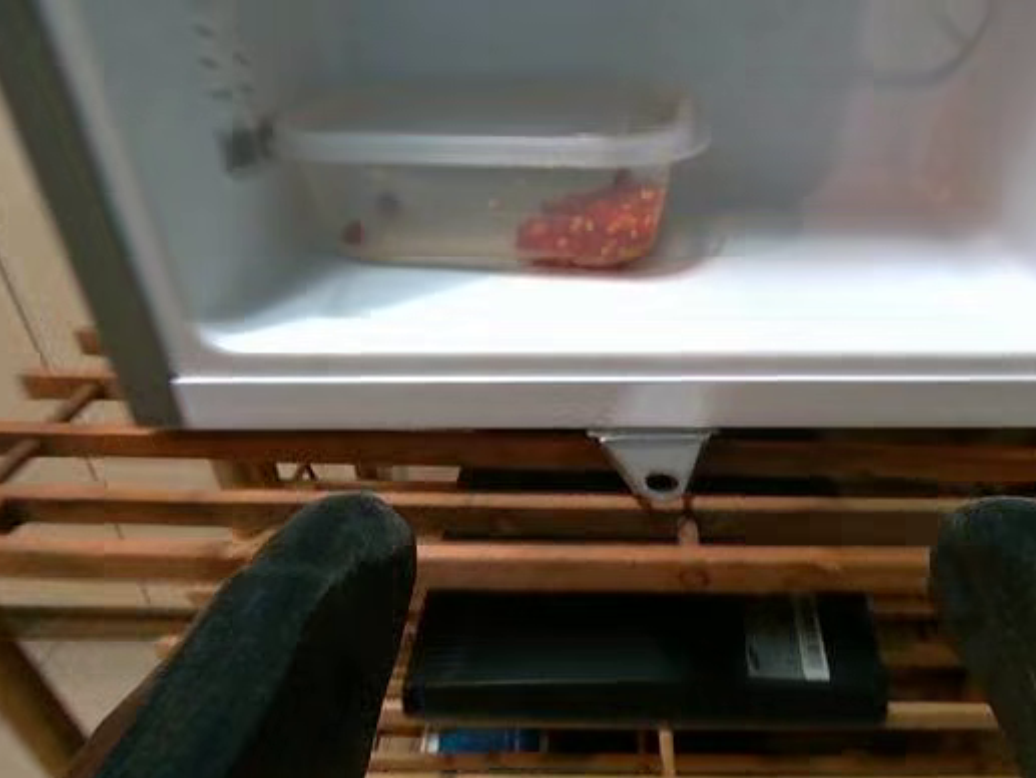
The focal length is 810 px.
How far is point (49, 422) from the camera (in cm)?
34.5
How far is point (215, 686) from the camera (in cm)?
6.0
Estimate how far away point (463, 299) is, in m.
0.346
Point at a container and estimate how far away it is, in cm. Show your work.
Position in the image: (507, 175)
Edges: (303, 175), (668, 175)
Size in the image = 668 - 303 = 365 px
Physical size ~ 16.2 cm
Distance = focal length * physical size / size in the image = 810 * 16.2 / 365 = 36.0 cm
